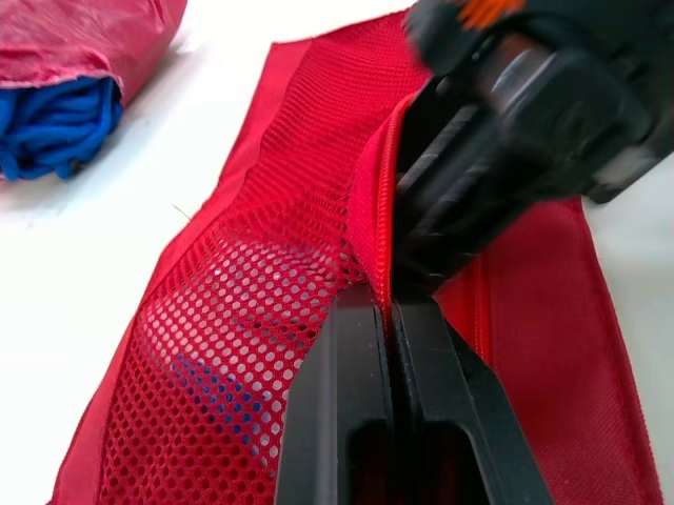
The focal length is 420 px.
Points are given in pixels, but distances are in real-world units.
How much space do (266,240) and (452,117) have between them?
0.07 m

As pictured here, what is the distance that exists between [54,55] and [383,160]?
305 millimetres

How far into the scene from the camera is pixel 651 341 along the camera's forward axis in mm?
107

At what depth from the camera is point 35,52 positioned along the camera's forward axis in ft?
0.92

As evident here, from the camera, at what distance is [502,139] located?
85 millimetres

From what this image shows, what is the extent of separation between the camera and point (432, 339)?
67mm

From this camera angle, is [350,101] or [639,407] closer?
[639,407]

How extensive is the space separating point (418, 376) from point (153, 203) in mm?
224

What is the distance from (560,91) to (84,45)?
357mm

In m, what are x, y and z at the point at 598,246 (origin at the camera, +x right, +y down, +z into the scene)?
(0.084, -0.003, 0.131)

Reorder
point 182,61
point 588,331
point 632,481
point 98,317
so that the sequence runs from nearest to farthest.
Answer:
point 632,481, point 588,331, point 98,317, point 182,61

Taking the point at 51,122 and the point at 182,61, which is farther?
the point at 182,61

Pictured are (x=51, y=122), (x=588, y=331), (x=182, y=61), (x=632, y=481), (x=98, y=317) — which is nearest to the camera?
(x=632, y=481)

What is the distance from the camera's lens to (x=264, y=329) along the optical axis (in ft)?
0.40

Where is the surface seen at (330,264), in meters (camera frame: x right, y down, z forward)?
(-0.003, 0.003, 0.125)

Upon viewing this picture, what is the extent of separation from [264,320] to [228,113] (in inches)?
8.14

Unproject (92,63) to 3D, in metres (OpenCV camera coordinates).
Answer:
(-0.185, -0.144, 0.304)

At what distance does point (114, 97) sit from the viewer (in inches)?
13.12

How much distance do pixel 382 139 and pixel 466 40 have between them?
33 mm

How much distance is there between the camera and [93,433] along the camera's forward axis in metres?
0.13

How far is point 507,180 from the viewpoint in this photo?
9.3 centimetres

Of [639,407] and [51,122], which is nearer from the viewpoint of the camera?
[639,407]

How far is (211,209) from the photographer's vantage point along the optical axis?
208mm
